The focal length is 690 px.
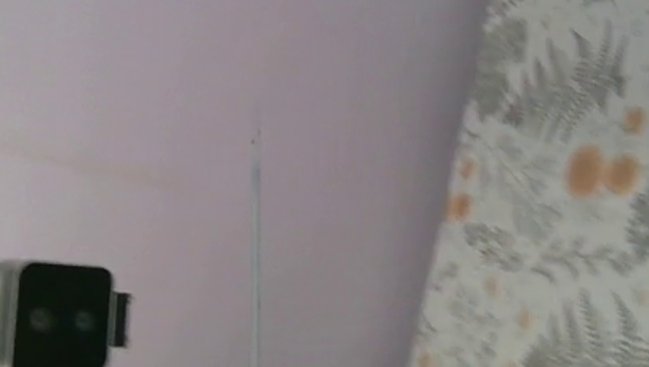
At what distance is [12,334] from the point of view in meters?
0.227

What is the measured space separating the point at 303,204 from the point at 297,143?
0.066 metres

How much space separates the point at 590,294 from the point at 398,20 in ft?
1.201

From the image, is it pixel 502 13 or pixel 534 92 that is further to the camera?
pixel 502 13

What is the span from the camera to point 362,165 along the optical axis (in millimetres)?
760

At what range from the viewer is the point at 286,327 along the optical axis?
74.9 cm

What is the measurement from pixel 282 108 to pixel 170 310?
242 mm

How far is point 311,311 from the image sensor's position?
756 mm

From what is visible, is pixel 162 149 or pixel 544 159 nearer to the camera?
pixel 544 159

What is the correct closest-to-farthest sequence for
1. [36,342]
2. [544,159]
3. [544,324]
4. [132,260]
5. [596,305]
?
[36,342] → [596,305] → [544,324] → [544,159] → [132,260]

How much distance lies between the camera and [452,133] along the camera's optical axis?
788mm

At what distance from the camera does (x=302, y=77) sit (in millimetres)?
730

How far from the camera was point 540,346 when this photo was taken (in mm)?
563

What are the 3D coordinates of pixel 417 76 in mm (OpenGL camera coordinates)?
(99, 117, -770)

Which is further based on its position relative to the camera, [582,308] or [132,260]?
[132,260]

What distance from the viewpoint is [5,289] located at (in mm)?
238

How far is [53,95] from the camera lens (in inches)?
25.62

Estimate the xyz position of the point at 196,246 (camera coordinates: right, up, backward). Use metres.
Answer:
(-0.135, -0.065, -0.710)

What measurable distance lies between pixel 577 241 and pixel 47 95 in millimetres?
492

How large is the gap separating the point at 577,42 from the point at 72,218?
0.490m

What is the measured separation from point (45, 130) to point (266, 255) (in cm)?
26.1

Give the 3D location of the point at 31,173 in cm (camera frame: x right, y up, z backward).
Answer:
(-28.9, 1.0, -65.0)

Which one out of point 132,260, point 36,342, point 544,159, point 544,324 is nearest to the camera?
point 36,342
